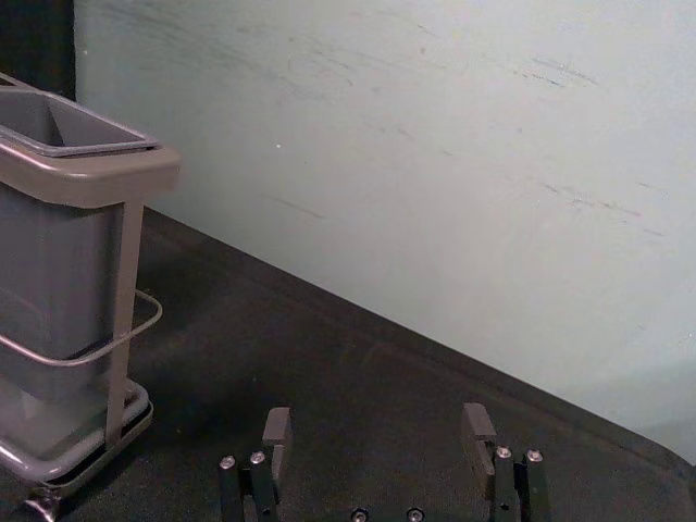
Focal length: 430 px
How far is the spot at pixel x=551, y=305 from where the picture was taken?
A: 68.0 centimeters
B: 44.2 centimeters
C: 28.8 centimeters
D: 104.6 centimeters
A
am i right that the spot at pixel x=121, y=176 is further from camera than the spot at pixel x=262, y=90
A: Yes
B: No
B
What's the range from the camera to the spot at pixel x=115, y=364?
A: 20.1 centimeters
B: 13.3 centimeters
A
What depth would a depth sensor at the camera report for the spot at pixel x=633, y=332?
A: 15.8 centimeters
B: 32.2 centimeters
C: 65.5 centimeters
C
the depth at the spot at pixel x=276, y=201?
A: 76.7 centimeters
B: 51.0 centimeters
A
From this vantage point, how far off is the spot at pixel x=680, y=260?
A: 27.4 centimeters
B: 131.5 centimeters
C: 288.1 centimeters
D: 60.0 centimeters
D
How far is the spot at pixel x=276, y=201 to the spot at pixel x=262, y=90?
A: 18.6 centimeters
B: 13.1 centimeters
A
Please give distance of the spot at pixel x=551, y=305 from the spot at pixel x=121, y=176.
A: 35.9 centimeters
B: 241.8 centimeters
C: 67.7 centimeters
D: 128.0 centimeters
C
